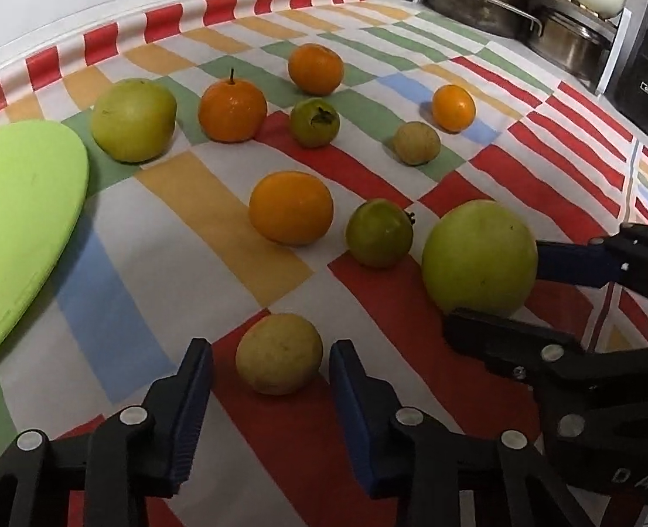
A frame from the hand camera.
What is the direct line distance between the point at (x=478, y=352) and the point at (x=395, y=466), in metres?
The segment joining the point at (x=478, y=352) and the point at (x=395, y=466) has a length of 0.067 m.

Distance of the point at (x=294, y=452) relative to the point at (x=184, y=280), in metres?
The point at (x=294, y=452) lies at a distance from the point at (x=184, y=280) of about 0.081 m.

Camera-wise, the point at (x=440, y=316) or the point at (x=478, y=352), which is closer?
In the depth comparison of the point at (x=440, y=316) and the point at (x=478, y=352), the closer one is the point at (x=478, y=352).

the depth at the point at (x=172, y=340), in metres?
The point at (x=172, y=340) lies at roughly 0.124 m from the camera.

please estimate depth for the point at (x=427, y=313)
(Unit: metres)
The camera depth at the point at (x=427, y=313) is 0.146 m.

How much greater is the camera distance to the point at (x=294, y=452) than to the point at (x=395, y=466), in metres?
From the camera, the point at (x=294, y=452) is more distant than the point at (x=395, y=466) by 0.038 m.

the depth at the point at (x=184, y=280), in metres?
The point at (x=184, y=280) sits 0.140 m from the camera.

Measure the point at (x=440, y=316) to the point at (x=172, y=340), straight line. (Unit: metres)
A straight line from the point at (x=440, y=316) to the point at (x=172, y=340) would be 0.108 m long.

